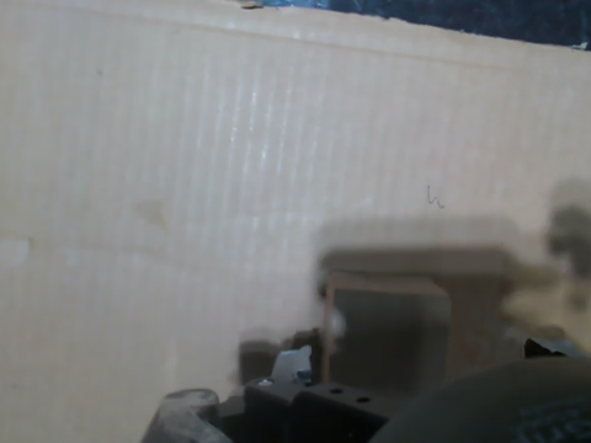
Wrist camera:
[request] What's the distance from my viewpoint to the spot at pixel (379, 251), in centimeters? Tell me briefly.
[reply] The distance between the lens and the spot at pixel (379, 251) is 27.4 cm.
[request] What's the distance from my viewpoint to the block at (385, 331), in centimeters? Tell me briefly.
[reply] The distance between the lens and the block at (385, 331) is 22.5 cm.
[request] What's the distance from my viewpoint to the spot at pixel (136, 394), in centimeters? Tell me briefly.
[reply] The distance between the lens and the spot at pixel (136, 394) is 28.0 cm.
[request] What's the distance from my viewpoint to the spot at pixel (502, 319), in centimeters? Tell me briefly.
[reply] The distance between the lens and the spot at pixel (502, 319) is 27.6 cm.
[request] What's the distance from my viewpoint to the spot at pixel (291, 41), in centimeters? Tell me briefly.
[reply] The distance between the lens and the spot at pixel (291, 41) is 26.8 cm.
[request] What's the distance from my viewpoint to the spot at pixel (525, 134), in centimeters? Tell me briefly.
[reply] The distance between the lens and the spot at pixel (525, 134) is 26.9 cm.
